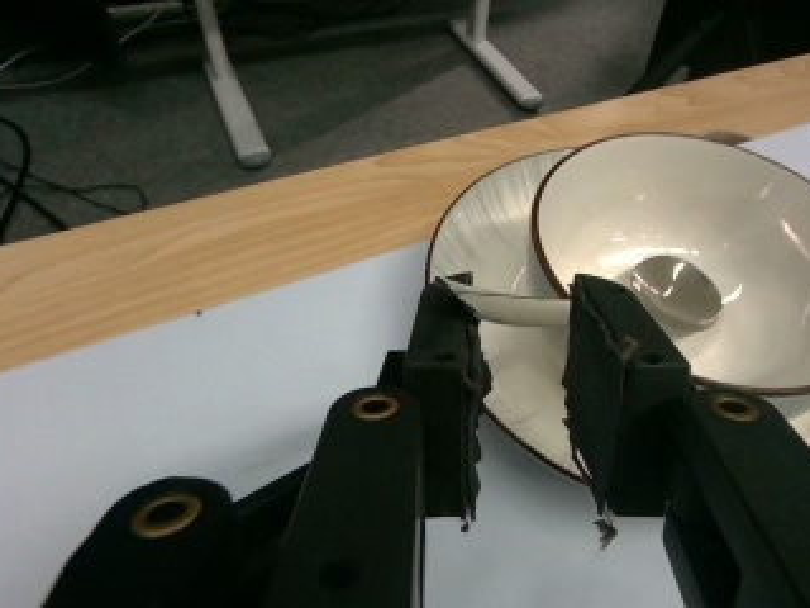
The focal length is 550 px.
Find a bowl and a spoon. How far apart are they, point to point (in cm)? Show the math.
Bowl: pixel (651, 196), depth ≈ 21.4 cm
Spoon: pixel (674, 287), depth ≈ 21.5 cm
Offset in the image plane ≈ 3.7 cm
Depth offset = 21.5 − 21.4 = 0.1 cm
Total distance = √(offset in the image plane² + depth offset²) = √(3.7² + 0.1²) = 3.7 cm
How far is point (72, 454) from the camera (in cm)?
18.5
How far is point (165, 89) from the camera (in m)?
1.41
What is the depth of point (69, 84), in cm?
138.1
